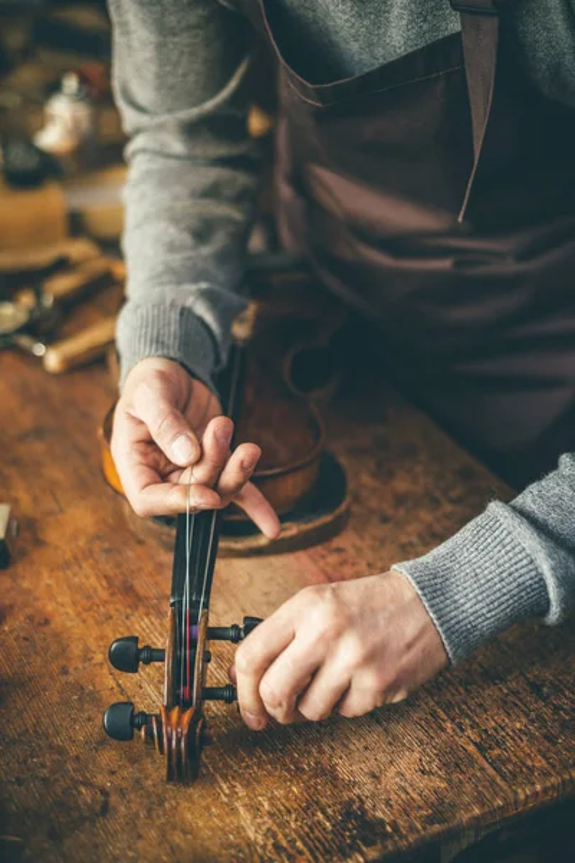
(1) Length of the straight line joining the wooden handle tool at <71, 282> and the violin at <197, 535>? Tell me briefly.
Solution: roughly 40.5 centimetres
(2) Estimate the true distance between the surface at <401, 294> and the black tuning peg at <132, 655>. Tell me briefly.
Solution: Around 35.9 centimetres, point to point.
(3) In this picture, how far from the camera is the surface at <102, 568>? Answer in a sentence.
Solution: It's 84.6 centimetres away.
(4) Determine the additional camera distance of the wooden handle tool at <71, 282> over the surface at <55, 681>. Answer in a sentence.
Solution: The wooden handle tool at <71, 282> is 36.7 centimetres farther back.
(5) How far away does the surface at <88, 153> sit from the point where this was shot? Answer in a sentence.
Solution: That's 135.6 centimetres.
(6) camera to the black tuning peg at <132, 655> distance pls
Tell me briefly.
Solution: 73.9 centimetres.
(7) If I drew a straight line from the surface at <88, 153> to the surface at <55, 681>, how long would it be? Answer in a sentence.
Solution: It comes to 73.1 centimetres.
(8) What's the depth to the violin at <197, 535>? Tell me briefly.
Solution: Estimated at 80.1 centimetres.
